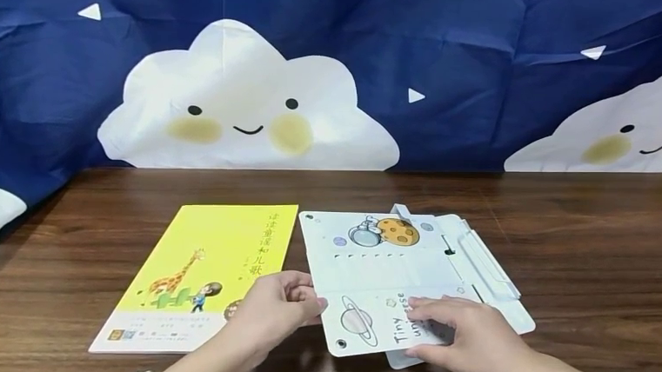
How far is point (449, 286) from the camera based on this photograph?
1.499 feet

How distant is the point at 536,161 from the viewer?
64.0 cm

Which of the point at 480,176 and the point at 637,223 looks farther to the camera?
the point at 480,176

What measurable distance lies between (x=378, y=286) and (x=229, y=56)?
39.1cm

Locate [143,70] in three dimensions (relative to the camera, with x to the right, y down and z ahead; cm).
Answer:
(-25.7, -17.9, 63.4)

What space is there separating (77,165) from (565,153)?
0.788m

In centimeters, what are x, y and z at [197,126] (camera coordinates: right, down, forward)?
(-20.4, -10.3, 68.9)

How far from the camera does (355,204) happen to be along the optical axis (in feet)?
2.015

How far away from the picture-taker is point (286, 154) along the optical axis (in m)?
0.695

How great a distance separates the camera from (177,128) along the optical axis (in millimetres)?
692

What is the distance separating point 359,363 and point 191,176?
44.7 centimetres

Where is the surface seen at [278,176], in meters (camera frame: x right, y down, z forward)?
(-0.082, -0.018, 0.698)

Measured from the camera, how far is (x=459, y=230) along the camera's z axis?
545 mm

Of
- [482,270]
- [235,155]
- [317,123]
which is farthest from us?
[235,155]

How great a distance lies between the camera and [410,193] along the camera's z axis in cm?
63.4

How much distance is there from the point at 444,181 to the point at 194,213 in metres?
0.380

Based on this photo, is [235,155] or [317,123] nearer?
[317,123]

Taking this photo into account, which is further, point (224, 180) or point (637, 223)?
point (224, 180)

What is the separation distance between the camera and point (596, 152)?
1.983 feet

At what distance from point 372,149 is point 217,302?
31.7cm

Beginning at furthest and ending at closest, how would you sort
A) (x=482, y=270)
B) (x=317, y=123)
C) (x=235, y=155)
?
(x=235, y=155) → (x=317, y=123) → (x=482, y=270)

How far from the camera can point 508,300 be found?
0.444 meters

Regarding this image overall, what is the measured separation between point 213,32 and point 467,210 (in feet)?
1.430
